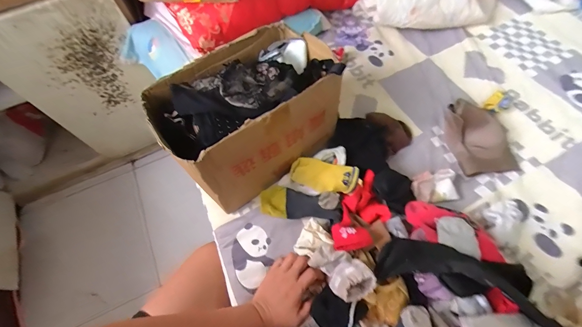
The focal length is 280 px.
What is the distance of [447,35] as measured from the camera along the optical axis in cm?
80.6

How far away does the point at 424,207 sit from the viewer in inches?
20.59

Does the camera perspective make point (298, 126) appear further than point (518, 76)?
No

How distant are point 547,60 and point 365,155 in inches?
23.89

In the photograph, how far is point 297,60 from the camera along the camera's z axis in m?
0.57

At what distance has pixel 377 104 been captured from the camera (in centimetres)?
73.0

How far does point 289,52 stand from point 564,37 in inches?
31.98

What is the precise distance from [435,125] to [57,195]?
53.42 inches

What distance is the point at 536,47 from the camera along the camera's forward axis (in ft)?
2.54

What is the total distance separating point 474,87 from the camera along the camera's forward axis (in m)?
0.73

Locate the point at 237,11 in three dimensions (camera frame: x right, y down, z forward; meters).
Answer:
(-0.126, -0.363, 0.676)

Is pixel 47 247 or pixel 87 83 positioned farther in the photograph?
pixel 47 247

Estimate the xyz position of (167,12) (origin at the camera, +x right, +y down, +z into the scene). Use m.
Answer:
(-0.331, -0.404, 0.760)

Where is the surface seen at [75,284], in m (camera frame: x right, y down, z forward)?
(-0.898, 0.506, 1.183)

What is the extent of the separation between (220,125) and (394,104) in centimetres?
47.7

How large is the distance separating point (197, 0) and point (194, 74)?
0.27 meters

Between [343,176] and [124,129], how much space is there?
870mm

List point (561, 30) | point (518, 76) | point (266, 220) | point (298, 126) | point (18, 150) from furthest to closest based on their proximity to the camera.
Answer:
point (18, 150) → point (561, 30) → point (518, 76) → point (266, 220) → point (298, 126)

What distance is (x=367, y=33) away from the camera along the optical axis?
852mm

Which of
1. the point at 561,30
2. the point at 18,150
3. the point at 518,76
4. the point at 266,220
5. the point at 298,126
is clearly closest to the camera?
the point at 298,126

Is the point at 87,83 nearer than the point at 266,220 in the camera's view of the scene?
No

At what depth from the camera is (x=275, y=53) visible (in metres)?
0.53

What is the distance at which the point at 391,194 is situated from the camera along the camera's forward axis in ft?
1.75
